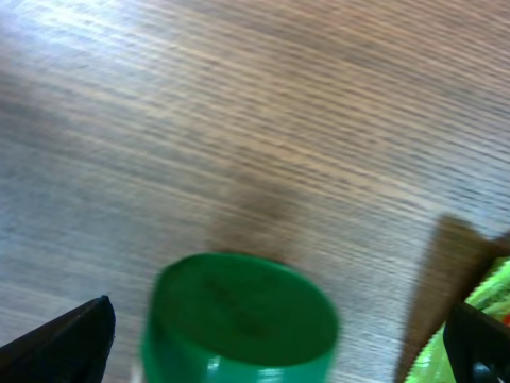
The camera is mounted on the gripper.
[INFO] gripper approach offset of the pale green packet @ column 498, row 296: 0.043 m
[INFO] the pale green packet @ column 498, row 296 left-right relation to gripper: Right
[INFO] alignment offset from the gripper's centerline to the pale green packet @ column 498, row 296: 0.094 m right and 0.031 m down
